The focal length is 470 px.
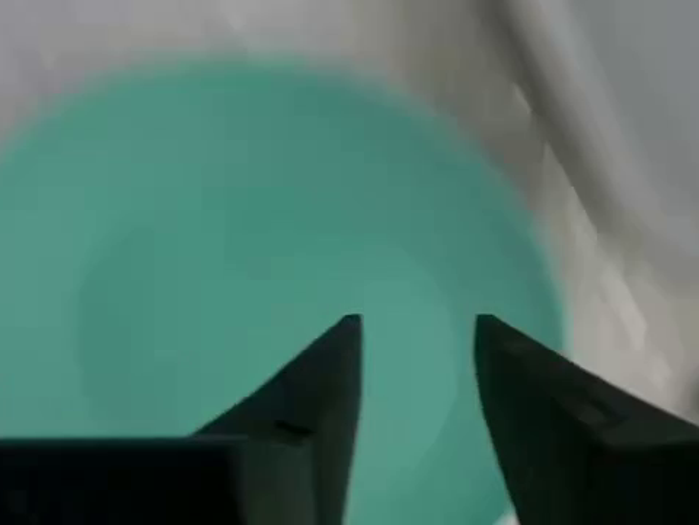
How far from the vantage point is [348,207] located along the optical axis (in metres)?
0.188

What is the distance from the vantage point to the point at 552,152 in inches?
6.90

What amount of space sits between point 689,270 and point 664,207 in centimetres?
3.0

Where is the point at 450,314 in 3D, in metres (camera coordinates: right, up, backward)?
(0.042, -0.021, -0.196)

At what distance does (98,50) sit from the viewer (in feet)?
0.602

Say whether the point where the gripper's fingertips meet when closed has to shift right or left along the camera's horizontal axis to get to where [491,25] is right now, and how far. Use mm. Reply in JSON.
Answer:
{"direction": "right", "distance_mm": 32}

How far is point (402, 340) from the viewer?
0.201 m

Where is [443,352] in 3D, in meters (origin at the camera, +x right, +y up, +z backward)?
(0.040, -0.038, -0.201)

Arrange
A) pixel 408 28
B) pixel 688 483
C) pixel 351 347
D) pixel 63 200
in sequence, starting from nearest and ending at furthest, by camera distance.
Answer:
pixel 688 483
pixel 351 347
pixel 408 28
pixel 63 200

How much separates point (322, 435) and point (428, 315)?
0.450 ft

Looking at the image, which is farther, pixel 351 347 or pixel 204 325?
pixel 204 325

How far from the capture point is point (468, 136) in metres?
0.176

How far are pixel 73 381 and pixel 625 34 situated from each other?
272 millimetres

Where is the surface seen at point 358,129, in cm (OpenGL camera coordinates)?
(0.4, 5.0, -17.9)

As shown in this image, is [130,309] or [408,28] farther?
[130,309]

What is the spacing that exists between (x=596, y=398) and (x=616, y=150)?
0.142 metres

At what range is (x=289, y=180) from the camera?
187mm

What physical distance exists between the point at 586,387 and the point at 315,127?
5.51 inches

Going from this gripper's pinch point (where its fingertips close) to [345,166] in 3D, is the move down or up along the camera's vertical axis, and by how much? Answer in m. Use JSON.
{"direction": "up", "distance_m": 0.055}

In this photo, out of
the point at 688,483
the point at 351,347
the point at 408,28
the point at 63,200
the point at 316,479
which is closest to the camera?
the point at 688,483

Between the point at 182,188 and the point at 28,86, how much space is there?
7.0cm

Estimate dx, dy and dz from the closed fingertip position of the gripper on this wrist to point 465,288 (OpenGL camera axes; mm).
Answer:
(29, 8, -84)

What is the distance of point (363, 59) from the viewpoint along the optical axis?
172 mm

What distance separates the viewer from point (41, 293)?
0.708 ft

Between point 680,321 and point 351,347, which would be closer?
point 351,347

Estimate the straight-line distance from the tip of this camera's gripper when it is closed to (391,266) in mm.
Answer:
86

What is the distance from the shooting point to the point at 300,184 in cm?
18.7
